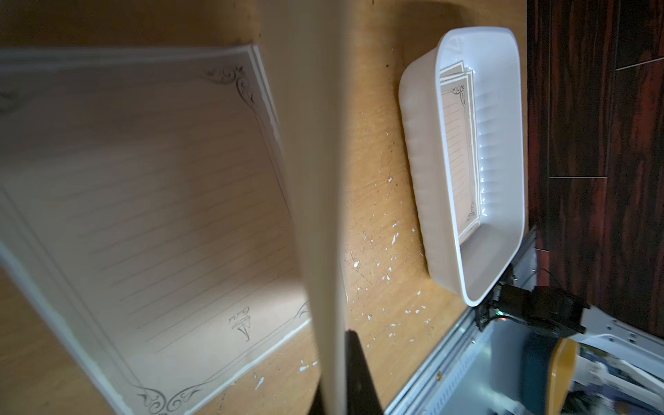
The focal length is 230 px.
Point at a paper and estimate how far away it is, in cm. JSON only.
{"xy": [457, 85], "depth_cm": 38.4}
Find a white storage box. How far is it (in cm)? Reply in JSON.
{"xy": [478, 51], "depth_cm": 33.8}
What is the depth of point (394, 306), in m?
0.35
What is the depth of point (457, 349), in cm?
47.2
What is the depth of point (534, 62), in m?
0.59
